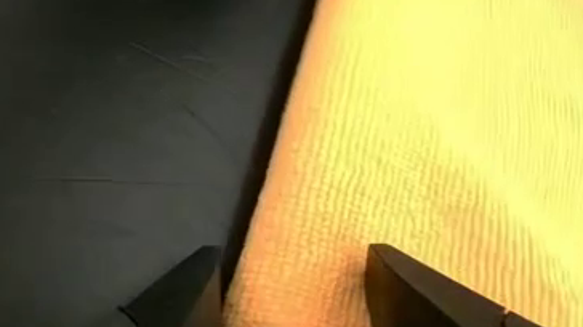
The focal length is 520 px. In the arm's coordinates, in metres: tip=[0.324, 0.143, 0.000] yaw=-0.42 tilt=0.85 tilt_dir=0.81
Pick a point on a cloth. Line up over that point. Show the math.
Cloth: pixel (487, 149)
Going straight down, the gripper lands at: (288, 269)
Gap right in the picture ≈ 0.062 m
Gap up in the picture ≈ 0.038 m
Picture right, in the arm's axes = (cos(yaw), sin(yaw)) = (cos(-0.42), sin(-0.42)) = (0.913, -0.408)
Picture up, in the arm's axes = (-sin(yaw), cos(yaw)) = (0.408, 0.913)
Move = gap right × picture right + gap up × picture up = 0.062 × (0.913, -0.408) + 0.038 × (0.408, 0.913) = (0.072, 0.009) m
Target = tip + move = (0.324, 0.143) + (0.072, 0.009) = (0.396, 0.152) m
Distance to move = √(0.072² + 0.009²) = 0.073 m
Lined up already (within 0.02 m)? 0.073 ≥ 0.02, so no
